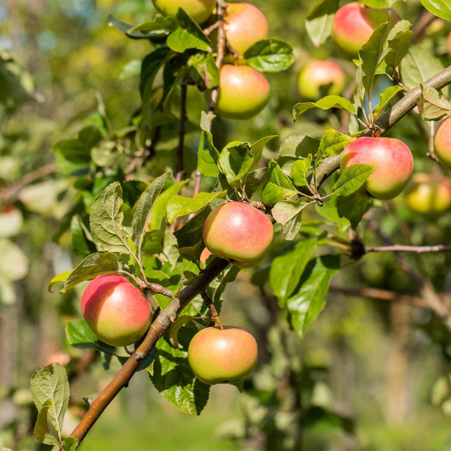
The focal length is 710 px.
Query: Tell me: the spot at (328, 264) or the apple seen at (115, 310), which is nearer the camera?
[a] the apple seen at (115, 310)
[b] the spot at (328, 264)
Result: a
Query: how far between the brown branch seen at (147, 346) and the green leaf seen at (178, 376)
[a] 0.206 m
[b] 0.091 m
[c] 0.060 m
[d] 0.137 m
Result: b
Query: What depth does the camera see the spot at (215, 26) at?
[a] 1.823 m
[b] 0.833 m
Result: b
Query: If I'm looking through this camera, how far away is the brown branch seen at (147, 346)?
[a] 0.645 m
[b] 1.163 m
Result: a
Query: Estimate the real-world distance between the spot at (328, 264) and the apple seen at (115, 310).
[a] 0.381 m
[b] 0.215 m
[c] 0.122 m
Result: a
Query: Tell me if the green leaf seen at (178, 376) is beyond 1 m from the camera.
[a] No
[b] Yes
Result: a
